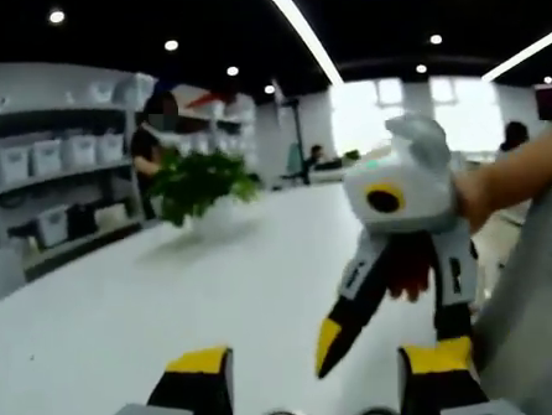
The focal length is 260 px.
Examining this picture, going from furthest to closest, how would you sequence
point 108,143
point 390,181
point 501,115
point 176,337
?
point 501,115, point 108,143, point 176,337, point 390,181

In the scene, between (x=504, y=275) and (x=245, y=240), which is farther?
(x=245, y=240)

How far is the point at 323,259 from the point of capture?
1.680ft

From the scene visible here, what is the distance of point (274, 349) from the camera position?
10.48 inches

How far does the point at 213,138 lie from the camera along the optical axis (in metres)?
3.624

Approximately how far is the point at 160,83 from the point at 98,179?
1.617m

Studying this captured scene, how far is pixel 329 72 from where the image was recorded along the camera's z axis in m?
4.140

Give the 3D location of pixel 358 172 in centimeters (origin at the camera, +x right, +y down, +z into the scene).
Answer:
(5.4, -2.4, 16.8)

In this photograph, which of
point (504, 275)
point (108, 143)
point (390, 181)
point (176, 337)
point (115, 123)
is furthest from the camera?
point (115, 123)

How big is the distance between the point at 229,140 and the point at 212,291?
3.932 metres

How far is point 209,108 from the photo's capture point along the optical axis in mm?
3493

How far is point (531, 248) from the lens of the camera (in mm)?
158

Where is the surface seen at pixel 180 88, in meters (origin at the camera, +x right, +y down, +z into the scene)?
(-1.486, -1.793, 3.513)

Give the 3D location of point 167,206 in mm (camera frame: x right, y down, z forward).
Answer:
(-332, -8, 757)

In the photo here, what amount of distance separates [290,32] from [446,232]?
4.156 m

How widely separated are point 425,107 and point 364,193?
205.67 inches

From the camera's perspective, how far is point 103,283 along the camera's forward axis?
55.6 centimetres

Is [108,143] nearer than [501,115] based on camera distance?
Yes

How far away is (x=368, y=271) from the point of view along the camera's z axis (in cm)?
19.2

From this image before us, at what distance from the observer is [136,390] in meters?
0.208

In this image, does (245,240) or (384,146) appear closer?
(384,146)

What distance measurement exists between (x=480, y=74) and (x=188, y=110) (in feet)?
17.295

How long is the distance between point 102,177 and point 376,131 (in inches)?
178.25
